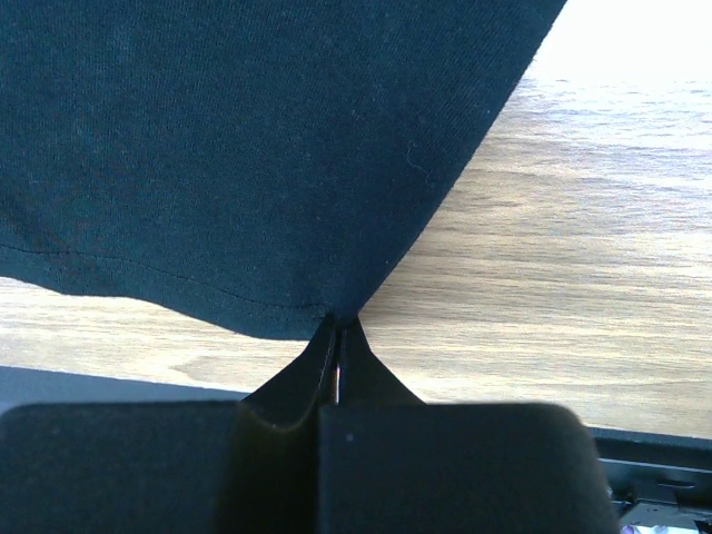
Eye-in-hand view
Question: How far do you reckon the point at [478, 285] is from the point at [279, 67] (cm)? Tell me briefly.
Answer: Measured point to point, the point at [478, 285] and the point at [279, 67] are 8 cm apart.

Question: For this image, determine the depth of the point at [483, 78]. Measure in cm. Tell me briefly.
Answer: Seen from the camera, the point at [483, 78] lies at a depth of 9 cm.

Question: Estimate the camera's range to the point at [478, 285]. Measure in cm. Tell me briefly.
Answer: In camera coordinates, the point at [478, 285] has a depth of 13 cm.

